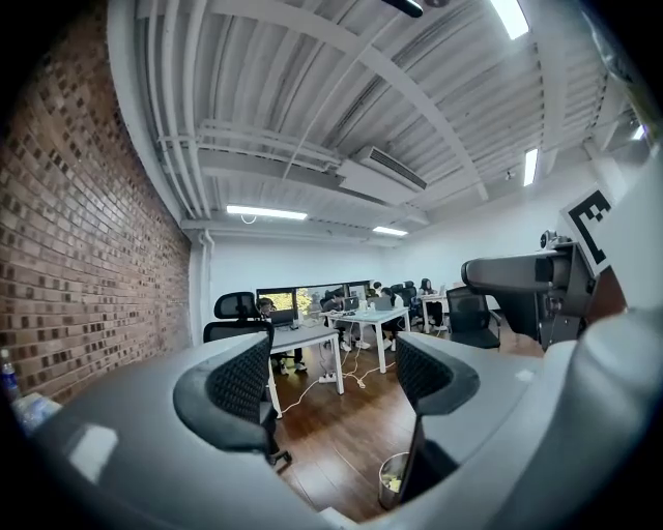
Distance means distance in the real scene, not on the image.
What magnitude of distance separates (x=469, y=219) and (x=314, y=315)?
4.576 meters

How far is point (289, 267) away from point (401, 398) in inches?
125.09

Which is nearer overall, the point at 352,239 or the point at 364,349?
the point at 364,349

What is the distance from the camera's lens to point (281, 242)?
11.648 feet

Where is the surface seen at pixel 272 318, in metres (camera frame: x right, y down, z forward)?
(-0.783, 0.753, 1.895)

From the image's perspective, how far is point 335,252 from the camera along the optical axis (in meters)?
4.336

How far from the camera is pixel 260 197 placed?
2.539 meters

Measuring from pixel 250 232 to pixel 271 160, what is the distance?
4.594ft

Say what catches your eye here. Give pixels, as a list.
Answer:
- trash can [392, 478]

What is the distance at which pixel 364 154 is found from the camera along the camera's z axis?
1.623 metres

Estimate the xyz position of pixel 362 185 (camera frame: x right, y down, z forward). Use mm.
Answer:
(420, -1090, 2118)

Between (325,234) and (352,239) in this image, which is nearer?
(325,234)

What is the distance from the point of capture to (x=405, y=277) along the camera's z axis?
4567mm

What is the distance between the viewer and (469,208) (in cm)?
293.0

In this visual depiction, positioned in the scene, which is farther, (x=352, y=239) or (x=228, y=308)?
(x=352, y=239)

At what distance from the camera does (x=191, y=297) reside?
7.737ft

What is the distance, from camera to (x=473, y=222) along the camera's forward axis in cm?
297.0

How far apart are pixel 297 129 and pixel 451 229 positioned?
13.367 feet
